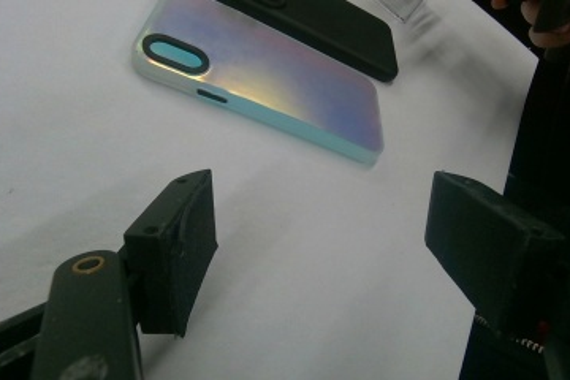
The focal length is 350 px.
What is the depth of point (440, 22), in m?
0.384
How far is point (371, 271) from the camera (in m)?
0.171
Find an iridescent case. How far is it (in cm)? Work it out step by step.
Pixel: (208, 51)
Edges: (146, 25), (378, 118)
Span in pixels = sqrt((378 - 146)^2 + (118 - 25)^2) = 250 px
Physical span: about 14.4 cm
Distance from the camera = focal length * physical span / span in pixels = 350 * 14.4 / 250 = 20.2 cm
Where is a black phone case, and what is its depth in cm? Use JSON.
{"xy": [330, 24], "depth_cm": 25.8}
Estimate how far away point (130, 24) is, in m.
0.184
